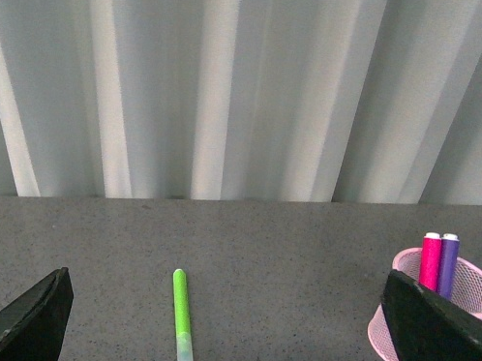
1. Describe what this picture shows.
A green pen-like stick lies on a dark grey surface in front of a pale grey ribbed backdrop, with a pink holder containing a pink and a purple pen on the right and black gripper fingers at the lower edges.
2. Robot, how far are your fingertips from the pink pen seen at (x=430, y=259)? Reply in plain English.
350 millimetres away.
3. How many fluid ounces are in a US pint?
16 fluid ounces
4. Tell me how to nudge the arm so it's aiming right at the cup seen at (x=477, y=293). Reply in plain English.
Slide 275 millimetres to the right and 195 millimetres down.
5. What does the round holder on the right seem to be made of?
Pink plastic
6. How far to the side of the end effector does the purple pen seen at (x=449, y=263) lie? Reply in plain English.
Should be 237 millimetres to the right.
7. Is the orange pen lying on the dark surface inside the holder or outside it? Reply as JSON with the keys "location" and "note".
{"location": "outside the holder", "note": "The pen lying on the surface is green, not orange."}
